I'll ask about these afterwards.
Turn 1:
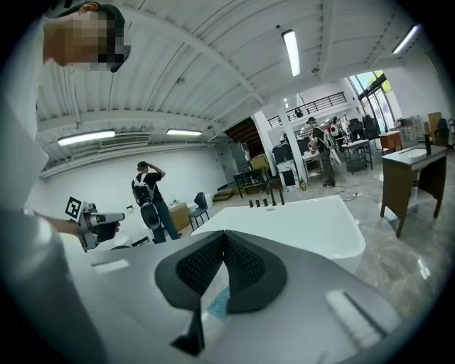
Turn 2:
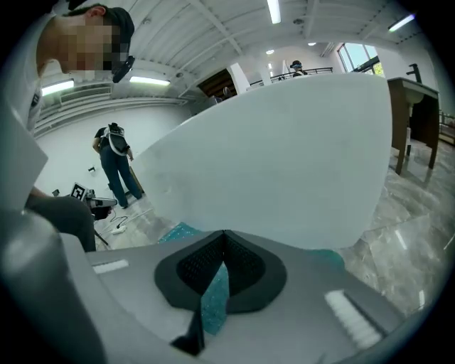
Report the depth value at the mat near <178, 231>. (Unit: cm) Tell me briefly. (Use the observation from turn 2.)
65 cm.
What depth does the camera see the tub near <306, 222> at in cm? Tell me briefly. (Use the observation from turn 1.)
Approximately 72 cm.
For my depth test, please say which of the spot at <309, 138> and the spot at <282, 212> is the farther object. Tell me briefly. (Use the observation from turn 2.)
the spot at <282, 212>
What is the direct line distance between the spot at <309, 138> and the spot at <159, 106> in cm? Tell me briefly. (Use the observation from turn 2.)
Looks like 510 cm.
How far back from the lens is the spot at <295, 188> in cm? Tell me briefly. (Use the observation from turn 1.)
About 266 cm.
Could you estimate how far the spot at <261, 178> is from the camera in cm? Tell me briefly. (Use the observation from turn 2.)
Close to 32 cm.
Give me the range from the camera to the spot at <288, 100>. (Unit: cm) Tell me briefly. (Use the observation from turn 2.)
Around 20 cm.
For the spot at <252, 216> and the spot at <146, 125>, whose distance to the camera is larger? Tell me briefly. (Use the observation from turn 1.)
That would be the spot at <146, 125>.
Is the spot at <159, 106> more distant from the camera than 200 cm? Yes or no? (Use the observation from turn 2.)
Yes
